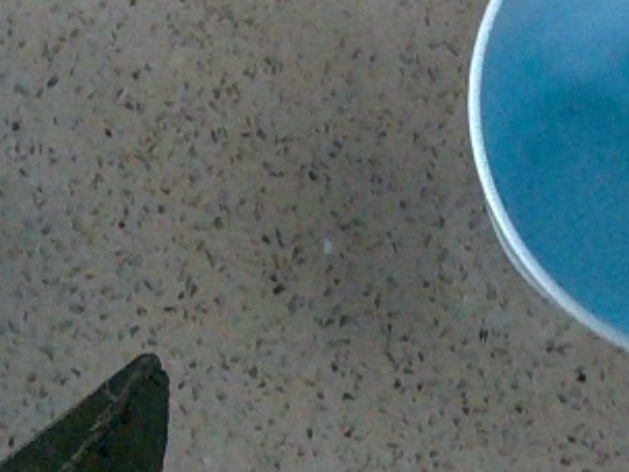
Q: the depth at the point at (551, 183)? Give it in centimeters. A rough figure will do. Digits only.
A: 19
Q: Give me the depth of the point at (238, 261). Give it in centimeters. A rough figure will do. Digits only.
A: 20
Q: Could you estimate how far the point at (356, 168) is from the camera? Give it in centimeters. A rough figure will do. Digits only.
A: 20
Q: What is the Euclidean distance between the point at (238, 261) and the point at (356, 168)? Give it in centimeters. A rough figure will do. Digits only.
A: 4
